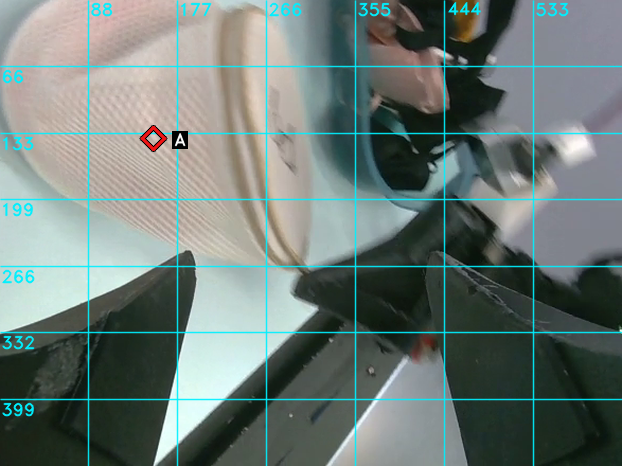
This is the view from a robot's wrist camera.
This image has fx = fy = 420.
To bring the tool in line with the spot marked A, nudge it left.
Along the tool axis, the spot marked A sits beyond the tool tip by 88 mm.
